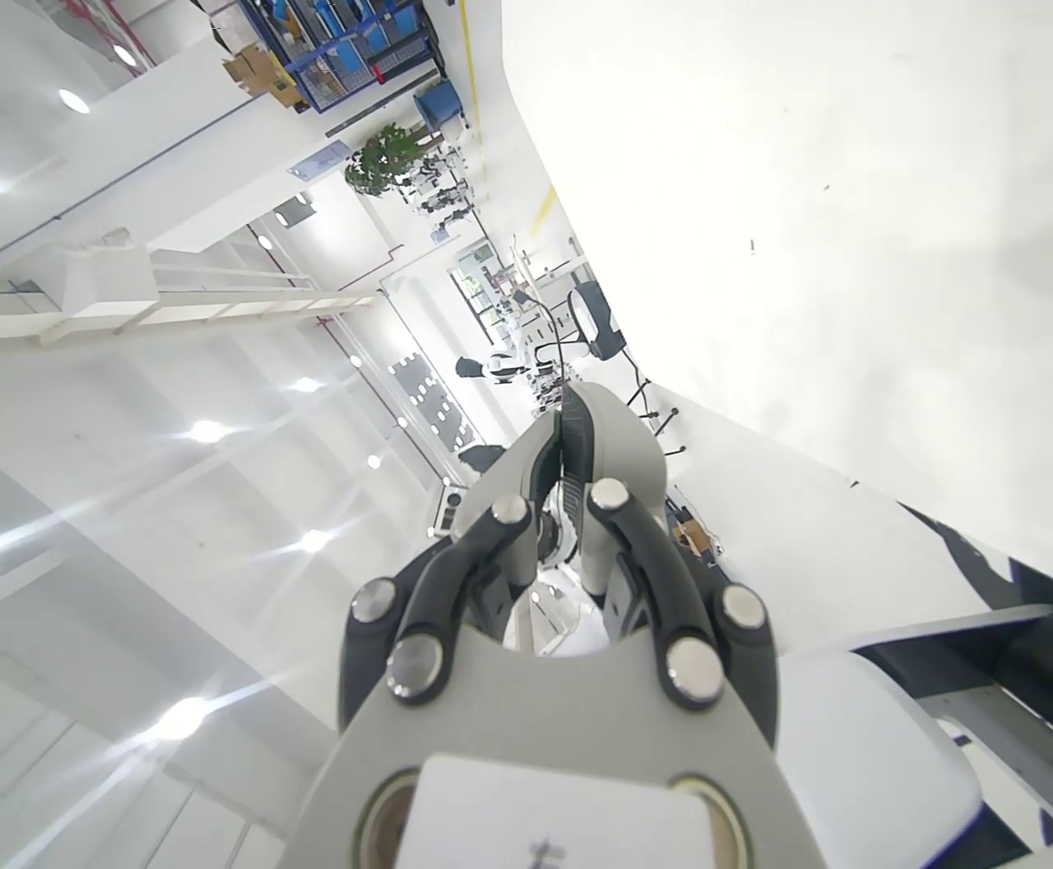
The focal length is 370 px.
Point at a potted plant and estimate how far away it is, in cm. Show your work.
Position in the image: (389, 152)
Edge pixels: (354, 189), (411, 132)
Size in pixels = sqrt((411 - 354)^2 + (189 - 132)^2) = 81 px
Actual size: about 102.2 cm
Distance = focal length * actual size / size in pixels = 370 * 102.2 / 81 = 466.8 cm
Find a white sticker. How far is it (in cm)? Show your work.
Position in the image: (477, 813)
Edge pixels: (410, 811), (707, 811)
Size in pixels = 707 - 410 = 297 px
Actual size: about 3.6 cm
Distance = focal length * actual size / size in pixels = 370 * 3.6 / 297 = 4.5 cm
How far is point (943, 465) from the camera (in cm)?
21.6
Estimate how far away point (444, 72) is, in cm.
414.1
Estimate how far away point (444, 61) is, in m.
4.05
